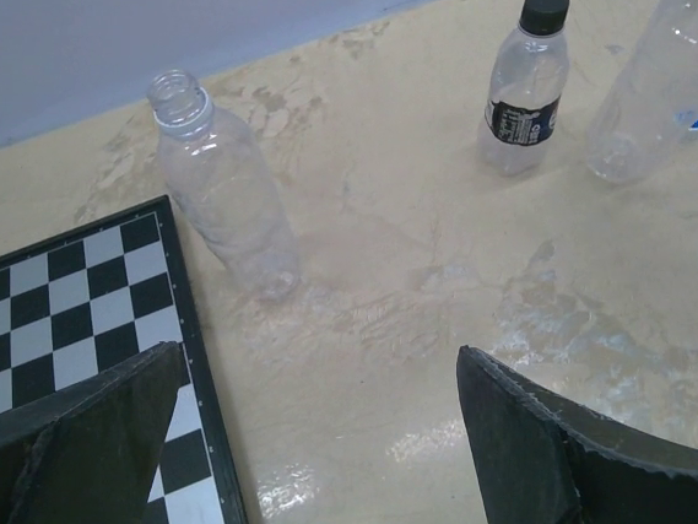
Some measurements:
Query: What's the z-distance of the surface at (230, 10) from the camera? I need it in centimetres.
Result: About 56.0 cm
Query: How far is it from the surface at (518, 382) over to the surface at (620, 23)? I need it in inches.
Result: About 22.9 in
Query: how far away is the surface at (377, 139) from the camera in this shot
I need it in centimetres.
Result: About 49.2 cm
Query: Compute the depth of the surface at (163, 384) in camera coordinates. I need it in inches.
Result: About 5.2 in
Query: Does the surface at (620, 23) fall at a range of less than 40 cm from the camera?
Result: No
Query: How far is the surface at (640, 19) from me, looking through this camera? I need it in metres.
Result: About 0.539 m
